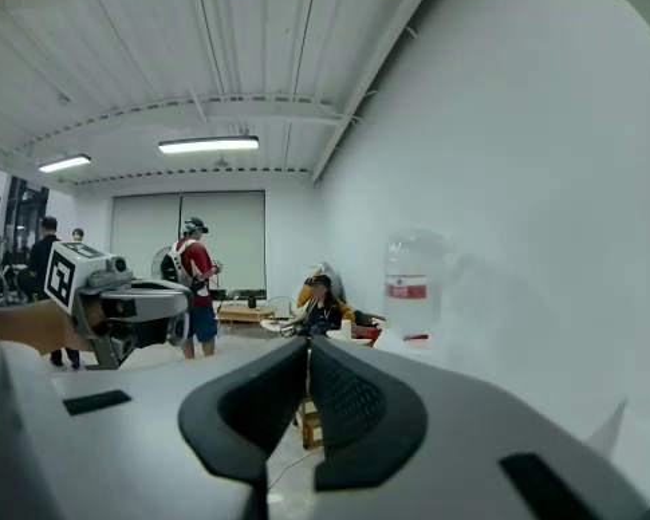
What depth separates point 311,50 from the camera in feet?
3.972

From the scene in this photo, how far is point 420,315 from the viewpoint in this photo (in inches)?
33.84

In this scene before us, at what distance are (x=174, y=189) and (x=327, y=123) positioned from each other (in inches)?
148.00

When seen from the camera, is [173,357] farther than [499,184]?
Yes

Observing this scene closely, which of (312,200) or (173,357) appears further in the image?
(312,200)

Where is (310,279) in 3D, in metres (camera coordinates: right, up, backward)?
(-0.154, -0.205, -2.122)

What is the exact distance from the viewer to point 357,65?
4.564ft

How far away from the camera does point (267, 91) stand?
5.588 feet

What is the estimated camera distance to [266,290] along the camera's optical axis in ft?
13.344

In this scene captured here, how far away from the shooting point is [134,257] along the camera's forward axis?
11.996ft

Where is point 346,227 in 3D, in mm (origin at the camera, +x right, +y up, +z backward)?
(294, 444, -2716)

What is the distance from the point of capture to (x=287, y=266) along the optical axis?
159.95 inches

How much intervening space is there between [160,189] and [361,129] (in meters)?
4.465

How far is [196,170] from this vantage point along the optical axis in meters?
3.702

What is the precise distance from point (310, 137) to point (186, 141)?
1795 mm

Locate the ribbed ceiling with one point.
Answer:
(245, 20)

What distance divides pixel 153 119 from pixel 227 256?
2.965 metres

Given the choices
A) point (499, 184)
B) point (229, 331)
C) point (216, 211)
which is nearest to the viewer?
point (499, 184)
